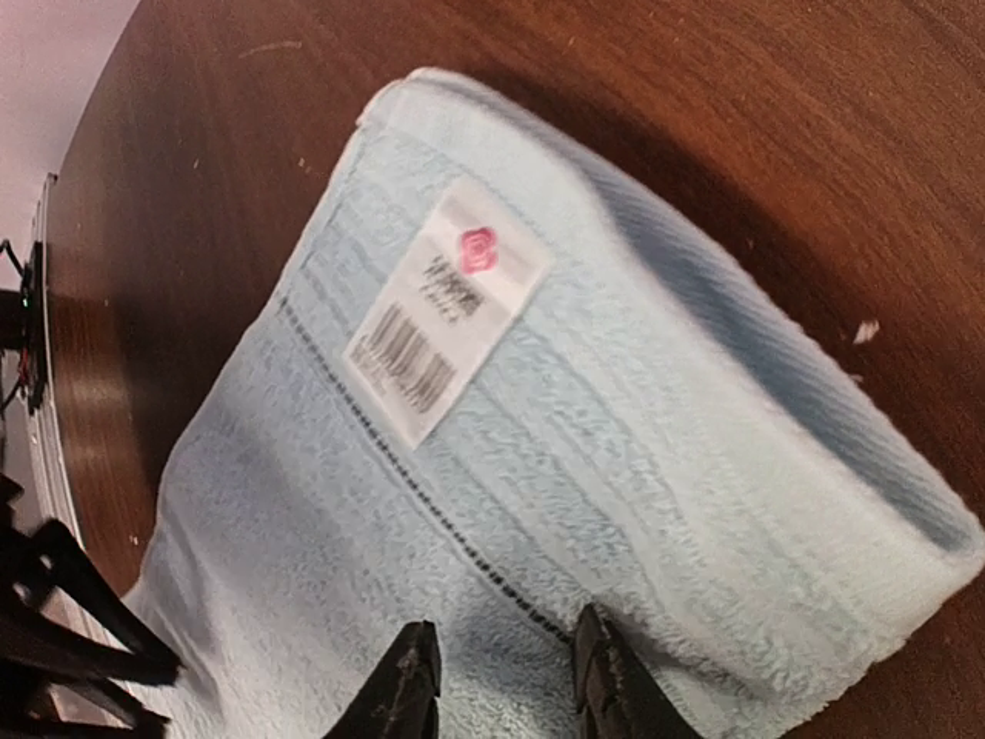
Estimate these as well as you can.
Can you confirm whether the towel @ (654, 454) is to the right of the gripper?
[a] Yes [b] No
-> a
The label is where the towel @ (654, 454) has to end up. Which way does it move, left or right?
[a] right [b] left
-> b
Which vertical direction in the image should the gripper move in to avoid contact with the towel @ (654, 454)?
[a] up [b] down
-> b
In the camera frame, which vertical direction should the end effector take to move away from the label: up or down?
[a] up [b] down
-> b
